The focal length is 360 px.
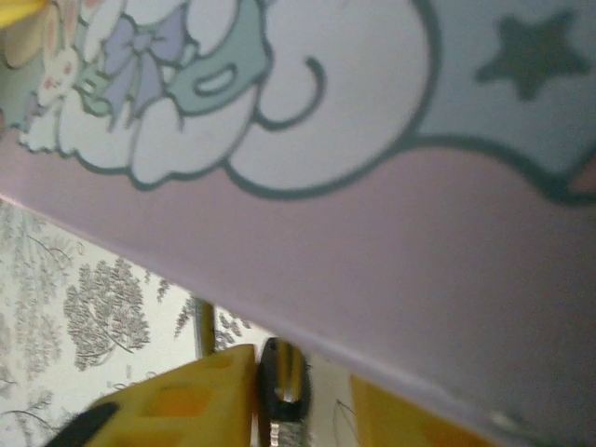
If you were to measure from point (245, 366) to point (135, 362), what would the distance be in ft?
0.33

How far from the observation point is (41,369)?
0.639ft

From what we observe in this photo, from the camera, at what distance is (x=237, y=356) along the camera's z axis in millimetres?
82

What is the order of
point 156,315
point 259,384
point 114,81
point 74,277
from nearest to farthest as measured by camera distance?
point 114,81, point 259,384, point 156,315, point 74,277

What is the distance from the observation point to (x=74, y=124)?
0.169 ft

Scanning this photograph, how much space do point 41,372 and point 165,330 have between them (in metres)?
0.10

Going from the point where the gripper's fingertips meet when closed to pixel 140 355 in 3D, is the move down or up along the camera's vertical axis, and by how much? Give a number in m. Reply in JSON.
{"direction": "down", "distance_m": 0.020}

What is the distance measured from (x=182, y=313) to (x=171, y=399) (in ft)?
0.24

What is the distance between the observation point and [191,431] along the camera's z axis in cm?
5.8

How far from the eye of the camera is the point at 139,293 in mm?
159

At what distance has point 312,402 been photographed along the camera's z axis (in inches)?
4.15

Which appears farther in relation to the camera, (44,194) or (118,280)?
(118,280)

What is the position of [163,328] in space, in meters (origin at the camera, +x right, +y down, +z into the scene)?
(-0.056, 0.043, 0.147)

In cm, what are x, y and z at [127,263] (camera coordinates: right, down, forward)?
(-8.1, 1.9, 16.8)

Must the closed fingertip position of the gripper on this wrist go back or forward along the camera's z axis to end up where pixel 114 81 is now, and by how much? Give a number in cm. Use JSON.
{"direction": "back", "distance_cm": 4.5}

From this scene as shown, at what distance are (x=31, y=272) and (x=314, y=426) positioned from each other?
0.692 ft

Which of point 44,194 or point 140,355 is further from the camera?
point 140,355

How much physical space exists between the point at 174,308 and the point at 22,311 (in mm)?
143

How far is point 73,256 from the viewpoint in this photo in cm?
19.8

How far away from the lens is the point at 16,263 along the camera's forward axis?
0.24 metres

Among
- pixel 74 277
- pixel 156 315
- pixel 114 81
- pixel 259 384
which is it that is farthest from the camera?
pixel 74 277

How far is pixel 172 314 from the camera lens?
145 millimetres

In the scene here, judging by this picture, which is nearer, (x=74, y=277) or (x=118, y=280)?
(x=118, y=280)

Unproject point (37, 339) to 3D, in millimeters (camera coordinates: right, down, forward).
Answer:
(-149, 66, 203)

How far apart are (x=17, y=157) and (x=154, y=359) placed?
109mm

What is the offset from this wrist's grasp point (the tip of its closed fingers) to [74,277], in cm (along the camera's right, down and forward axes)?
(-12.2, -0.7, 9.9)

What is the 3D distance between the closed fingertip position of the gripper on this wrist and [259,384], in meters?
0.01
